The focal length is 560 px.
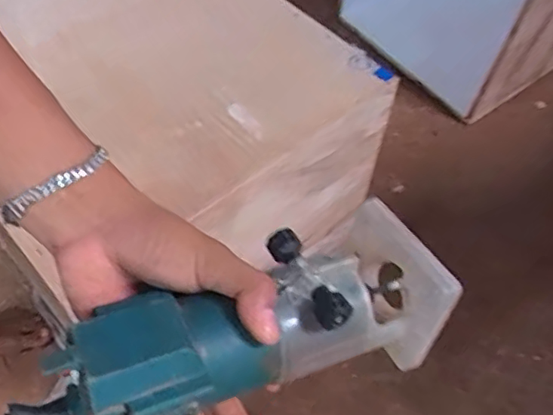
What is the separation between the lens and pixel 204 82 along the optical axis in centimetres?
81.3

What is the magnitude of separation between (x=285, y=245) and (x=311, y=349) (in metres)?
0.061

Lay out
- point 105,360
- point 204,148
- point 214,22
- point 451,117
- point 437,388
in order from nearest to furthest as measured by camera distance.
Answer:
point 105,360 < point 204,148 < point 214,22 < point 437,388 < point 451,117

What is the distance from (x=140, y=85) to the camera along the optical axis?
0.796m

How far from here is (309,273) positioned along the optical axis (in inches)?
12.40

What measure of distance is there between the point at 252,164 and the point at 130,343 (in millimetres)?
454

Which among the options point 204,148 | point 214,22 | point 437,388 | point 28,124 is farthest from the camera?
point 437,388

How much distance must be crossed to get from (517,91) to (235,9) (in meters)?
1.104

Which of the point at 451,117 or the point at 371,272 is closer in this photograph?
the point at 371,272

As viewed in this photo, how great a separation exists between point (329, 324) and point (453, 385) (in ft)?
3.083

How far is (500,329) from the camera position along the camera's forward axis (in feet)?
3.862

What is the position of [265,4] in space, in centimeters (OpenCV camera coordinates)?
(-1.8, -31.1, 87.6)

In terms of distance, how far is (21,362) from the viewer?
3.575ft

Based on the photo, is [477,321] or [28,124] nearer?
[28,124]

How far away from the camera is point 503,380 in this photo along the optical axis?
3.698ft

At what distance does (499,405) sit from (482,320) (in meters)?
0.174

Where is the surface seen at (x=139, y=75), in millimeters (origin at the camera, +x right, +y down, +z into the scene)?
(-199, -190, 816)

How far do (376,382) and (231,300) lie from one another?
902mm

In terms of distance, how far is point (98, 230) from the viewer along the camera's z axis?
0.302 m

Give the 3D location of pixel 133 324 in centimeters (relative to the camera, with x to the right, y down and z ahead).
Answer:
(-7.1, 5.8, 27.4)

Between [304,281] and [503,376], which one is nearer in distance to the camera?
[304,281]

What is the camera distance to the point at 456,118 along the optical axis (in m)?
1.582

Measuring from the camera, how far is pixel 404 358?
0.363m
